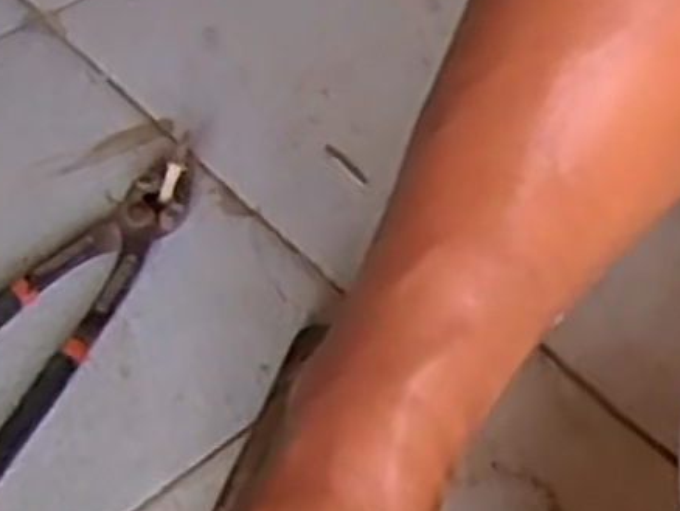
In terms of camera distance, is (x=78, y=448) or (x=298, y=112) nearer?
(x=78, y=448)

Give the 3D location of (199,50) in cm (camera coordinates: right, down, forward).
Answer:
(-8.5, -12.4, 72.9)

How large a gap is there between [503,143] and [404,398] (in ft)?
0.246

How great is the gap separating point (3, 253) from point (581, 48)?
385 millimetres

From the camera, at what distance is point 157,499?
1.791 feet

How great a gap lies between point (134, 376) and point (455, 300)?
28.8cm

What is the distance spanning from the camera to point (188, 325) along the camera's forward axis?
0.608 meters

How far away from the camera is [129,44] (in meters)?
0.729

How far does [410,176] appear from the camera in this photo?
0.354 metres

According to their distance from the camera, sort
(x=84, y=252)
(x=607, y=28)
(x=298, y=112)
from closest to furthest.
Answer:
(x=607, y=28) < (x=84, y=252) < (x=298, y=112)

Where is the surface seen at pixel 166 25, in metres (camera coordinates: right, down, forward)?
(-0.107, -0.142, 0.743)

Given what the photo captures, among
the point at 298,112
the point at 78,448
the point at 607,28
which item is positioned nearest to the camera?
the point at 607,28

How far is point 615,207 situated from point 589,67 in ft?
0.131

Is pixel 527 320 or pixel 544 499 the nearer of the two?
pixel 527 320

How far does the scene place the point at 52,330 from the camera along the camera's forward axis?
59.9cm

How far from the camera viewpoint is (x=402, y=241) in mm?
343

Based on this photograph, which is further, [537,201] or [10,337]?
[10,337]

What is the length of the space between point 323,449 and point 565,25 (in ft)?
0.437

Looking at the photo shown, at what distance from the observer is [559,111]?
1.090 feet

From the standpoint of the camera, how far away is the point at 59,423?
0.568m

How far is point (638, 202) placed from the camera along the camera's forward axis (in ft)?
1.134

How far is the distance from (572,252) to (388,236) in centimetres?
5.1

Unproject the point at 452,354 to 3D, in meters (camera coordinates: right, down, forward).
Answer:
(0.031, 0.027, 0.333)
